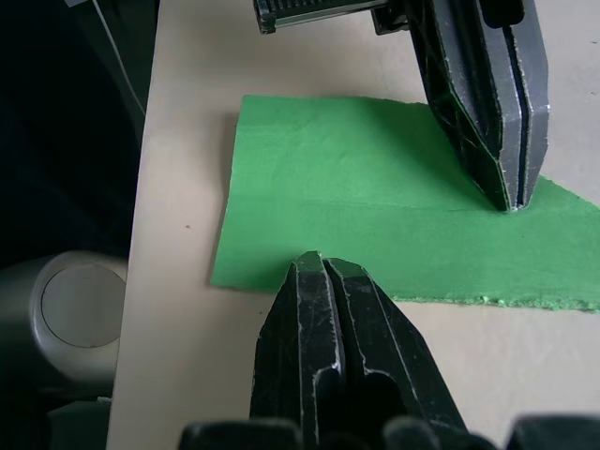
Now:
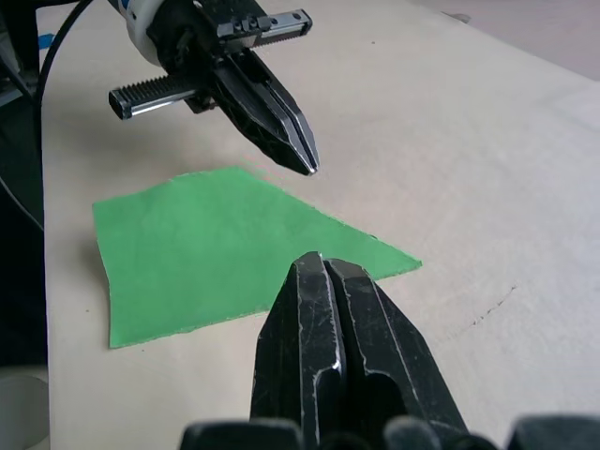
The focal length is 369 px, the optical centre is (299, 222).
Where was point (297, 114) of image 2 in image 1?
moved
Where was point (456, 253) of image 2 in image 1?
out of view
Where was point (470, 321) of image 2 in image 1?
out of view
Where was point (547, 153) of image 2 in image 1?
out of view
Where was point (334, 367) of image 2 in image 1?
on the gripper
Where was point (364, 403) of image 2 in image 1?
on the gripper
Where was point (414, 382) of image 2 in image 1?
on the gripper
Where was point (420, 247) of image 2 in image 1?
out of view
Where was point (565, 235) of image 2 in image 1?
out of view
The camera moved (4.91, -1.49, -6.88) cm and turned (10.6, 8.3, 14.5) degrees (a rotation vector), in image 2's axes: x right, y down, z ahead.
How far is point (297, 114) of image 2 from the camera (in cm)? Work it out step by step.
Match in image 1: it moved, so can't triangulate
Depth: about 18.6 cm
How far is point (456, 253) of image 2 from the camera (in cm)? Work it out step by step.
Match in image 1: out of view, so can't triangulate
Depth: about 18.5 cm
